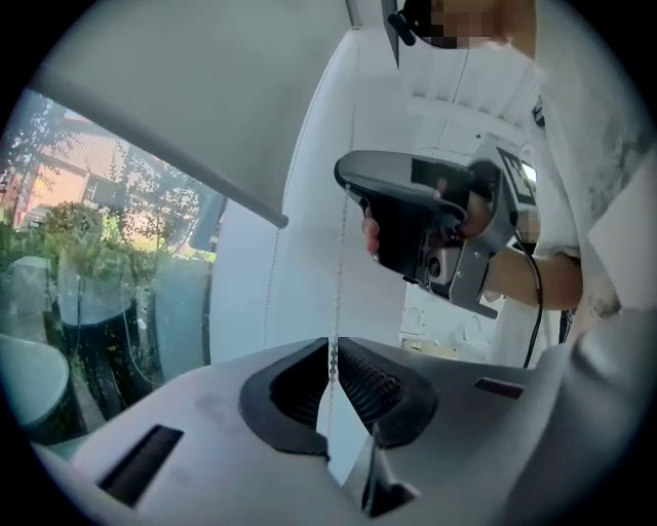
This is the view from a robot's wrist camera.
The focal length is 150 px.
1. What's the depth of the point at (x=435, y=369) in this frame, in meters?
0.05 meters
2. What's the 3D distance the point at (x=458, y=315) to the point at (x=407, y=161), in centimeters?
284 centimeters
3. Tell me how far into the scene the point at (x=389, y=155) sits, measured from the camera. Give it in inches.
4 inches
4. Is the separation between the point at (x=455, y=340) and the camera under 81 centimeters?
no
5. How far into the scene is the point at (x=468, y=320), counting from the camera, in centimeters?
184 centimeters
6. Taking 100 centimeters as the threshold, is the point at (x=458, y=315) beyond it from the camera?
yes
